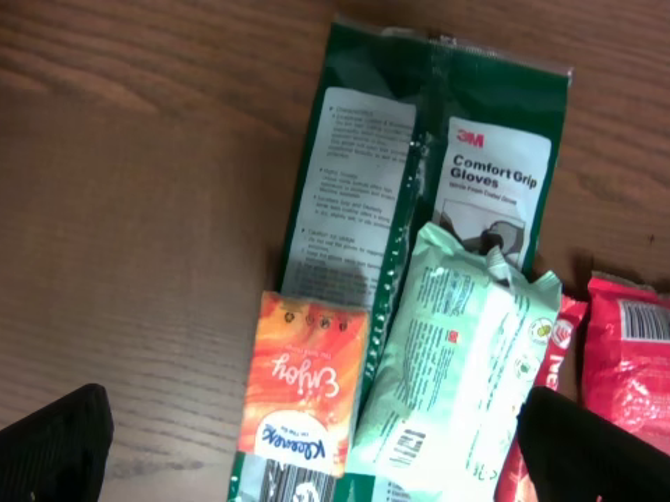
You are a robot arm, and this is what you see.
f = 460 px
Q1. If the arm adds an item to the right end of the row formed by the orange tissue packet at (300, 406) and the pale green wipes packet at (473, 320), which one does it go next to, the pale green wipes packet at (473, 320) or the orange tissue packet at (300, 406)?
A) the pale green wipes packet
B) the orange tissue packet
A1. A

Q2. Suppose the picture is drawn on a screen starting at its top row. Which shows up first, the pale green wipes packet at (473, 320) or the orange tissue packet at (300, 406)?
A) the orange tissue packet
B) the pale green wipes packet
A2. B

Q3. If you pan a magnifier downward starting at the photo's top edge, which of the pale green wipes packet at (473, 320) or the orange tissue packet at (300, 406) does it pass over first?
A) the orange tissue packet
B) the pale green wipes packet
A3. B

